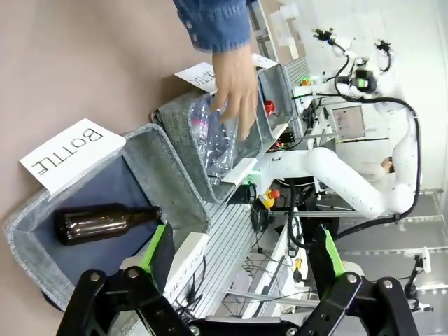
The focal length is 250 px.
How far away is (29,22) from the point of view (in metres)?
0.259

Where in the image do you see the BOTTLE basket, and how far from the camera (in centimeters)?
(168,182), 45.4 centimeters

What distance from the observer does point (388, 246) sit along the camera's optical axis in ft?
8.128

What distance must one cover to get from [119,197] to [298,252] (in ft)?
3.757

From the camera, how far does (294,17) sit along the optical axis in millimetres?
2044

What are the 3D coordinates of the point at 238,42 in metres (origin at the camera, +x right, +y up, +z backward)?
(0.022, 0.199, -0.358)

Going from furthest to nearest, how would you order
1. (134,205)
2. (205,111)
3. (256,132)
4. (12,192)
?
(256,132) > (205,111) > (134,205) > (12,192)

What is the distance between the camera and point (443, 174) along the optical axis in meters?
2.589

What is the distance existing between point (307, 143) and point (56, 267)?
6.693ft

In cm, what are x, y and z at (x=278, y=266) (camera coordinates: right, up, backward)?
(25.2, -43.9, -110.7)

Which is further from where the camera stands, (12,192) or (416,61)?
(416,61)

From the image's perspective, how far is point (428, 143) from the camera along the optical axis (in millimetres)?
2551

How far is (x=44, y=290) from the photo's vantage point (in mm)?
216

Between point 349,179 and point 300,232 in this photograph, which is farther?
point 300,232

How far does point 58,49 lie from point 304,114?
198.7cm

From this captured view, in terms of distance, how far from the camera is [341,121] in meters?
2.441

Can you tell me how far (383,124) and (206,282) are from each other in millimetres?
2897

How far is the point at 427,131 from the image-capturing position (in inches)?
98.00
